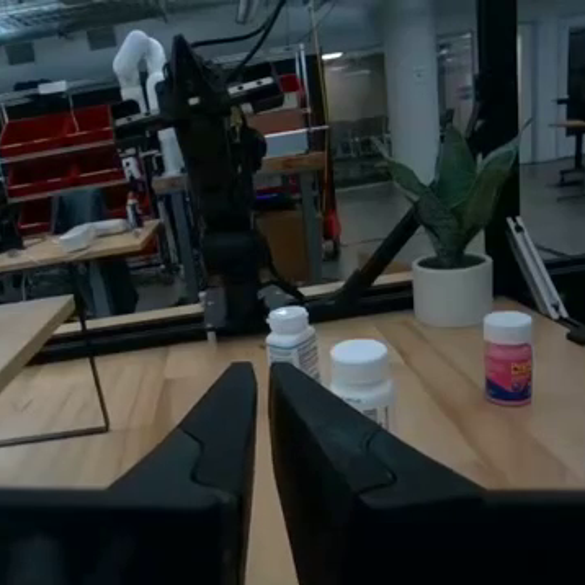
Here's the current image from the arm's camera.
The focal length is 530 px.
If the white-capped white bottle at <291, 345> were pulled directly toward the pink bottle at <505, 325>, would it move to the left or right in the image? Answer: right
Tapping the white-capped white bottle at <291, 345> on its right side as the camera sees it: will that move the white-capped white bottle at <291, 345> away from the pink bottle at <505, 325>? Answer: yes
